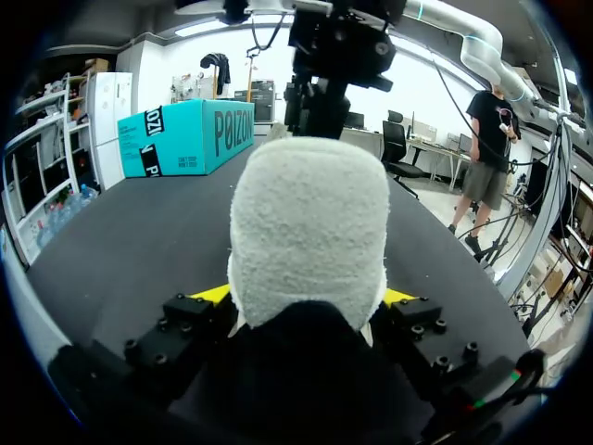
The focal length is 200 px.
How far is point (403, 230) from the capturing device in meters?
0.235

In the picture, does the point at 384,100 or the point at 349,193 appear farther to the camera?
the point at 384,100

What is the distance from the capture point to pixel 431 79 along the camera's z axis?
234.9cm

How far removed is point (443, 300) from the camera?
13.3 cm

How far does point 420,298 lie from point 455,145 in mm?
4405

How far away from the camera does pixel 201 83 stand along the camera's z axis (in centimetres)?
229.4

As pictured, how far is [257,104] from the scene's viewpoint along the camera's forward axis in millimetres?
2370

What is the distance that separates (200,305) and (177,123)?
1.245ft

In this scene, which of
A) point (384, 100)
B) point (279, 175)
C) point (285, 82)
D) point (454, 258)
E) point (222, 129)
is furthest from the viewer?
point (384, 100)

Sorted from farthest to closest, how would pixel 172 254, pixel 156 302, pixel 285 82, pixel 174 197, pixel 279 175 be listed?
pixel 285 82 > pixel 174 197 > pixel 172 254 > pixel 156 302 > pixel 279 175

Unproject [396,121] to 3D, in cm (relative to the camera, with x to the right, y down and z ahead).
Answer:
(128.2, -129.1, 216.3)

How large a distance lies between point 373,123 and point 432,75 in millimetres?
1790

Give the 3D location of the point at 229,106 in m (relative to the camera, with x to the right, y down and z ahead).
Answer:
(-0.177, -0.278, 0.405)

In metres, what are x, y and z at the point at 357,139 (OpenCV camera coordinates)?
(0.938, -1.302, 2.954)

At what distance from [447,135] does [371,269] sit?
14.787 feet

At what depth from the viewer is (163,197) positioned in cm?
27.1

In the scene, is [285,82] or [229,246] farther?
[285,82]

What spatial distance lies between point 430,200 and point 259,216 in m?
2.976

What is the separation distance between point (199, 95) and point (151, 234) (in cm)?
331.4

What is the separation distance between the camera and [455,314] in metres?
0.118

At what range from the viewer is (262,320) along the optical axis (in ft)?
0.204

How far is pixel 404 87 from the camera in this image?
249.8 centimetres
